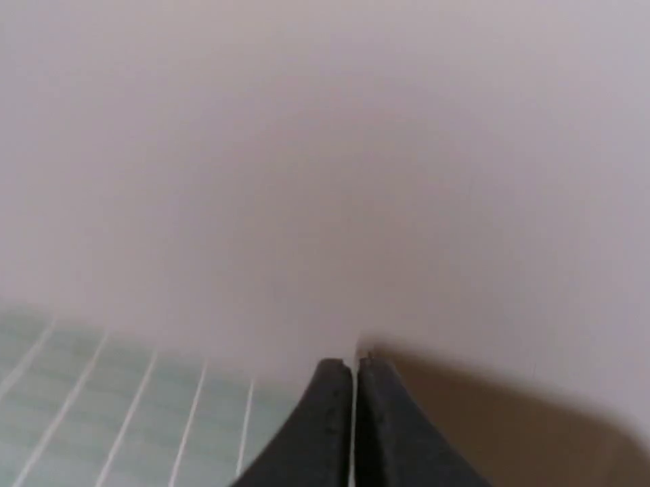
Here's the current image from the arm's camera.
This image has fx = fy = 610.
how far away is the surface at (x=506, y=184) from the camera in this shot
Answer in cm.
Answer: It's about 54.0 cm away.
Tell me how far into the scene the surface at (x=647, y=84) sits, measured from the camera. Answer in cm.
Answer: Depth: 51.5 cm.
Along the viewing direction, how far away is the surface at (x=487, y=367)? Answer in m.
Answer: 0.606 m, roughly.
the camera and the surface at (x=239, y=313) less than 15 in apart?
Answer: no
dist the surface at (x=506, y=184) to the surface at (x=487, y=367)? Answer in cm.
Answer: The distance is about 18.9 cm.
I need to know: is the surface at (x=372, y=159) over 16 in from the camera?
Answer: yes
